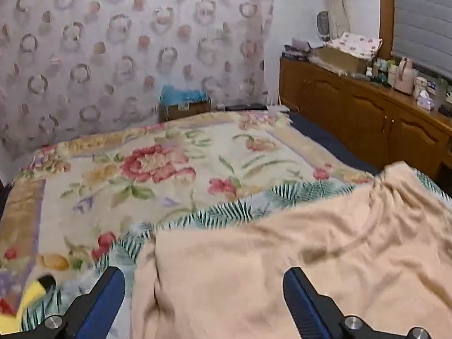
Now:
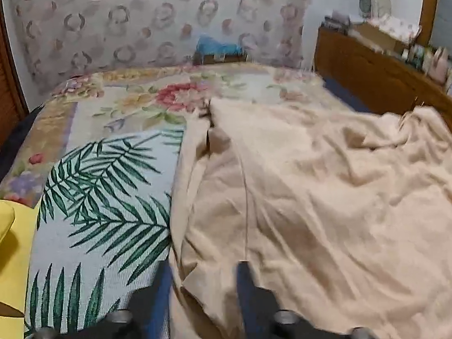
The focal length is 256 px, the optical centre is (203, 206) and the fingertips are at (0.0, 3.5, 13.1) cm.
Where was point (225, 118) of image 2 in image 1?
[169, 275]
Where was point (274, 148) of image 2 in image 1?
[221, 304]
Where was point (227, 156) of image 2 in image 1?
[172, 329]
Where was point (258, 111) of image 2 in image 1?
[207, 250]
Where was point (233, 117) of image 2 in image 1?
[178, 272]
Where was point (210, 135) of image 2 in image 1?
[157, 293]
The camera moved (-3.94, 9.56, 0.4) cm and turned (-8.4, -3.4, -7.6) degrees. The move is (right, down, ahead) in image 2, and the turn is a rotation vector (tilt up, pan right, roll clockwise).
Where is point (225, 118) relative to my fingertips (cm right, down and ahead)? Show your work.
Same point in image 1: (169, 275)
Lens distortion: small
With the camera's turn undone = (169, 275) rotated by (8.4, 3.4, 7.6) degrees = (179, 232)
Parallax in y = 232 - 118 = 114 px
Pixels from centre = 232 - 206 = 26 px
Depth = (focal length * move down - pixels from centre * move ahead) / parallax = (256 * 9.56 - 26 * 0.4) / 114 = (2447.36 - 10.4) / 114 = 2436.96 / 114 = 21.4 cm
Right of the camera ~ 1.9 cm
Down from the camera ~ -7.7 cm
From the fingertips = (right, down, depth) - fingertips = (1.9, -7.7, 21.4) - (0.0, 3.5, 13.1) = (1.9, -11.2, 8.3) cm
Would closing now pinch that exact spot? no
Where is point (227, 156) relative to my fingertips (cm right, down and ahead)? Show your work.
Same point in image 1: (172, 329)
Lens distortion: too large to triangulate
Estimated depth ~ 18.2 cm
Right of the camera = (x - centre x) * depth / focal length = (227 - 203) * 18.2 / 256 = 1.7 cm
Down from the camera = (y - centre y) * depth / focal length = (156 - 206) * 18.2 / 256 = -3.6 cm
From the fingertips = (right, down, depth) - fingertips = (1.7, -3.6, 18.2) - (0.0, 3.5, 13.1) = (1.7, -7.1, 5.1) cm
Would closing now pinch that exact spot? no
